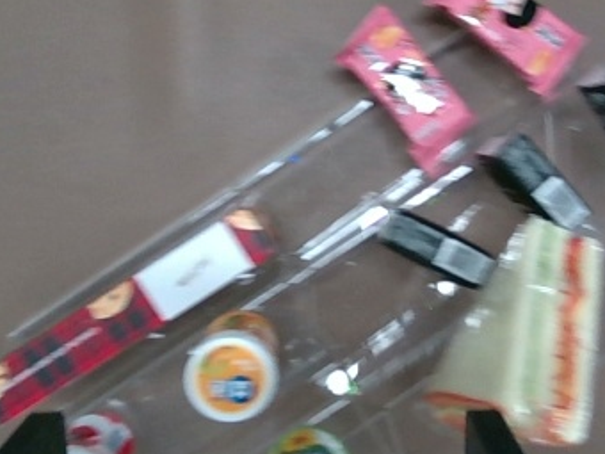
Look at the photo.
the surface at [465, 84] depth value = 59 cm
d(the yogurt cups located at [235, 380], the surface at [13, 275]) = 28 cm
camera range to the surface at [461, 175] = 59 cm
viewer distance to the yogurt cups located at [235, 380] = 44 cm
